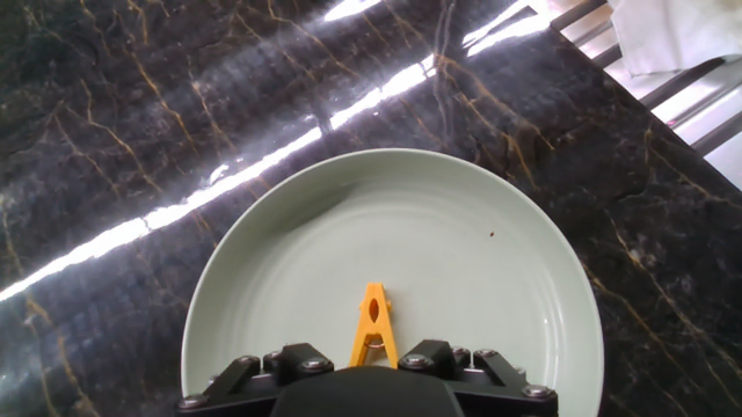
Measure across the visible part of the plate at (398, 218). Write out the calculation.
Physical size ≈ 19.0 cm
Edges: (206, 266), (591, 288)
Size in pixels = sqrt((591 - 206)^2 + (288 - 266)^2) = 386 px
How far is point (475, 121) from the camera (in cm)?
32.4
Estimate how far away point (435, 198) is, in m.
0.293
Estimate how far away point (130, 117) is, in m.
0.360
